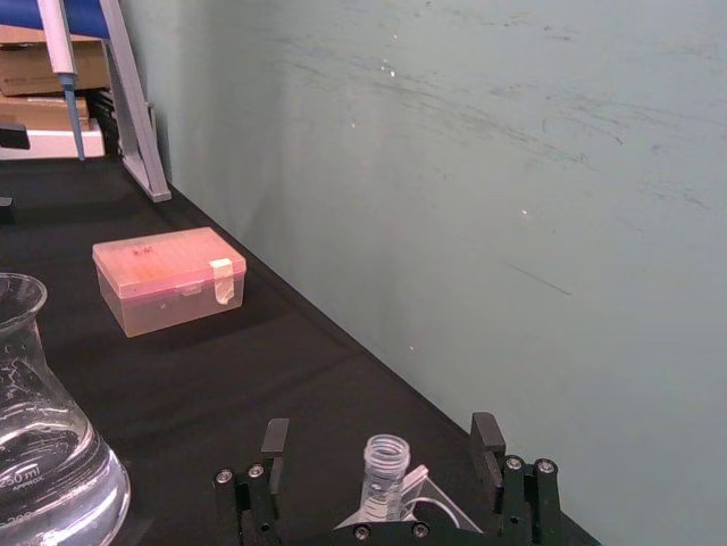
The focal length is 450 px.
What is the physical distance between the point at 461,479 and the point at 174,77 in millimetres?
1458

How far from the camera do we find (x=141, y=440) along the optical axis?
1.010 ft

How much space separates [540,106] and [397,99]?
10.25 inches

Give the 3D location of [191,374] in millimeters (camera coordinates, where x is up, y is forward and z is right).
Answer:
(-83, 367, -141)

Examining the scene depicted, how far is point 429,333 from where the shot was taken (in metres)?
0.85

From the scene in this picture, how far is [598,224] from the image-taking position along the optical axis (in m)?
0.58

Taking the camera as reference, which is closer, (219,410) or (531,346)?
(219,410)

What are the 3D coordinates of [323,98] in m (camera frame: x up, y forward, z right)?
(0.355, 0.904, -0.079)

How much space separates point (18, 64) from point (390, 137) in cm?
140.3

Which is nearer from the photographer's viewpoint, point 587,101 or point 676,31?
point 676,31

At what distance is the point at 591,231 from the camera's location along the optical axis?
0.59 meters

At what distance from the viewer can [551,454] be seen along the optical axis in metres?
0.72

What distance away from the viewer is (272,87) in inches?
40.09

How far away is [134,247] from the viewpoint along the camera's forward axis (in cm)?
41.5

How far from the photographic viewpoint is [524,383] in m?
0.72

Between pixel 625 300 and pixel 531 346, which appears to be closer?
pixel 625 300

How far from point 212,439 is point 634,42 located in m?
0.59

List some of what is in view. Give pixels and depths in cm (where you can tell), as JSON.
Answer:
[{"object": "beaker", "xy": [46, 456]}, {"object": "test tube", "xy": [385, 471]}, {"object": "stand", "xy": [135, 112], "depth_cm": 58.1}]
